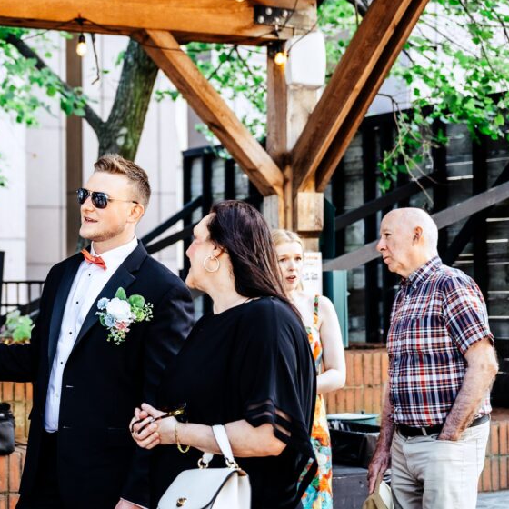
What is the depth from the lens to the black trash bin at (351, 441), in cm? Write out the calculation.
Opposite edges: (329, 430), (379, 430)
True size across the line of sight ~ 28.2 cm
Size in pixels = 379 - 329 = 50 px
Focal length ~ 1110 px
Distance = focal length * true size / size in pixels = 1110 * 28.2 / 50 = 626.0 cm
